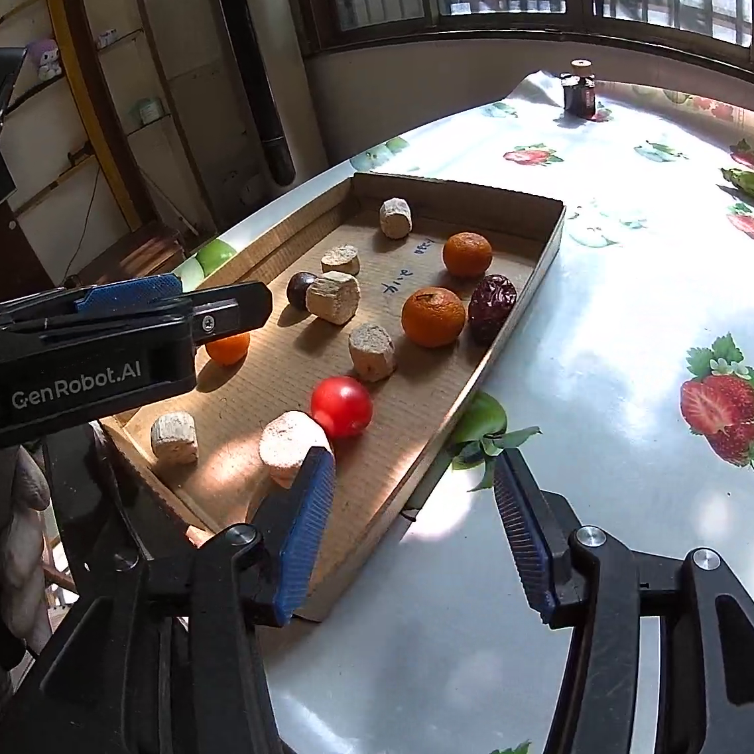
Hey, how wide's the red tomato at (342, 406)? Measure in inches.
1.2 inches

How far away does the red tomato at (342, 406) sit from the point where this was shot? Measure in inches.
7.3 inches

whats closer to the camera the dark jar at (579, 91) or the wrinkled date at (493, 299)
the wrinkled date

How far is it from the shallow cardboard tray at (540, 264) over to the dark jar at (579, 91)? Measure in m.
0.513 meters

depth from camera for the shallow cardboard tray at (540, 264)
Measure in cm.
22.8 centimeters

